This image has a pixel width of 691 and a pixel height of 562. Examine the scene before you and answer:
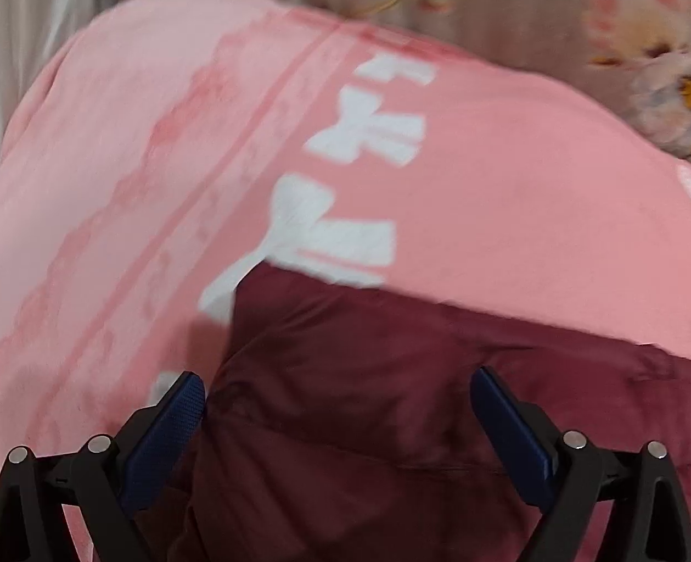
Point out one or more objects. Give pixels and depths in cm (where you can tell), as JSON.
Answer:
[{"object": "pink blanket", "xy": [528, 192], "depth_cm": 25.4}, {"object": "maroon puffer jacket", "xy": [418, 411]}]

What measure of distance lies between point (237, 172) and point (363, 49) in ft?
0.85

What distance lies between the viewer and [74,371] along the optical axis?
126 millimetres

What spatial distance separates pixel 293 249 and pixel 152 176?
0.13m

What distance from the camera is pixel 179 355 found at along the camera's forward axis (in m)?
0.14

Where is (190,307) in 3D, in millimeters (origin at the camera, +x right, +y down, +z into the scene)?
(-78, 14, 159)

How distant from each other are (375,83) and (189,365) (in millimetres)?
315

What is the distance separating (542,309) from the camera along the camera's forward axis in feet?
0.62

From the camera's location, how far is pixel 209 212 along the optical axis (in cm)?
20.2

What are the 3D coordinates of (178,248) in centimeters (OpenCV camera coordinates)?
(-9.8, -1.9, 18.2)

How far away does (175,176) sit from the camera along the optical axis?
217mm

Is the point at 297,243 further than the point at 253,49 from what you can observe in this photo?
No

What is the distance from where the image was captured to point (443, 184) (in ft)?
0.81

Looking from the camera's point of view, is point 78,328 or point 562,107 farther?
point 562,107

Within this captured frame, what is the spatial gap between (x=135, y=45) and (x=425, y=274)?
0.35 m

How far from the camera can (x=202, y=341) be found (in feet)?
0.49

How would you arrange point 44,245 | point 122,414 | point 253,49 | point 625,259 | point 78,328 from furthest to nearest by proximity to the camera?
point 253,49
point 625,259
point 44,245
point 78,328
point 122,414

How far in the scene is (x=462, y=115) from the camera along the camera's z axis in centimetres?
30.0
